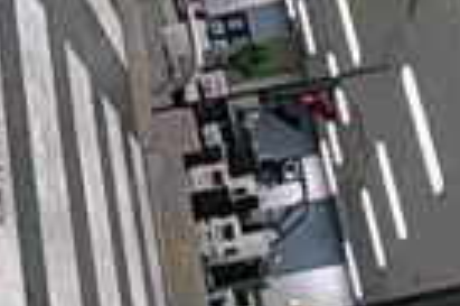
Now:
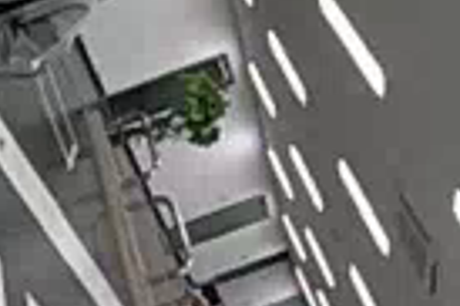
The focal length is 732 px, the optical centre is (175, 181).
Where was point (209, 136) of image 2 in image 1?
out of view
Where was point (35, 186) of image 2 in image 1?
out of view
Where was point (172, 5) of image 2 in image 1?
out of view
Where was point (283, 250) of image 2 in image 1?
out of view
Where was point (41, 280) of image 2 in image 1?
out of view
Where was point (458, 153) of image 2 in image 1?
out of view
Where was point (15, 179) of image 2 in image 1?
out of view
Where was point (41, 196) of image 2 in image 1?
out of view
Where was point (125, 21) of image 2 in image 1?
out of view
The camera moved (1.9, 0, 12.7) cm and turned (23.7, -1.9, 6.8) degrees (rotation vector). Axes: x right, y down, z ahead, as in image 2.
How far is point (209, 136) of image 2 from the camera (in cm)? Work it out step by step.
Match in image 1: out of view, so can't triangulate
Estimated depth ≈ 866.5 cm
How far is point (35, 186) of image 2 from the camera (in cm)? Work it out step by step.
Match in image 1: out of view, so can't triangulate
Estimated depth ≈ 507.3 cm
